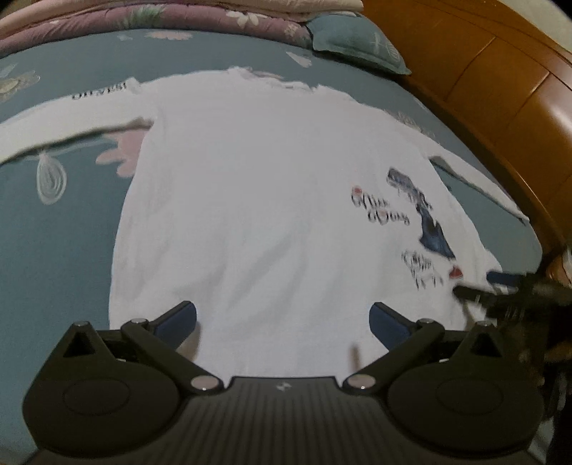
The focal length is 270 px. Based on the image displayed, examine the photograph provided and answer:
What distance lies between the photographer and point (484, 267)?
0.923ft

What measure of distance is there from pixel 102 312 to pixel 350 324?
16.4cm

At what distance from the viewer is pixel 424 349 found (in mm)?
70

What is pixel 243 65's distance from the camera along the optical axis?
1.454 ft

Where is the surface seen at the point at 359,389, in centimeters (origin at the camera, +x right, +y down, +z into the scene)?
(1.8, 3.6, 5.5)

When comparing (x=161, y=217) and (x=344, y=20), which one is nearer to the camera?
(x=161, y=217)

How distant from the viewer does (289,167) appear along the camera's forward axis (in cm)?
26.1

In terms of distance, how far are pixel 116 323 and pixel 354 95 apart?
1.971 ft

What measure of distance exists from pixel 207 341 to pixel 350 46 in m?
0.937

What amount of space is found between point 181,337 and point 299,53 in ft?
2.691

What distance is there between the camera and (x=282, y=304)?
171 millimetres

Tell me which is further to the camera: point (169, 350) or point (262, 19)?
point (262, 19)

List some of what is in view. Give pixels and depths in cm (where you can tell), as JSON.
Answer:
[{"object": "wooden headboard", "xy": [501, 86]}, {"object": "white long-sleeved shirt", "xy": [257, 199], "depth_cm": 22.0}, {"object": "teal flowered sheet", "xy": [57, 228], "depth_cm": 14.3}]

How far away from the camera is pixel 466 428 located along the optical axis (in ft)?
0.109

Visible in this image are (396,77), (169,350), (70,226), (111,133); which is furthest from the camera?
(396,77)

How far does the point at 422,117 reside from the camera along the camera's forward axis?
0.641m

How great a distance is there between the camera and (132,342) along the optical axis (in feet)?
0.238

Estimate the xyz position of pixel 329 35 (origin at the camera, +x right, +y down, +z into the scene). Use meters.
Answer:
(0.153, -0.674, 0.673)
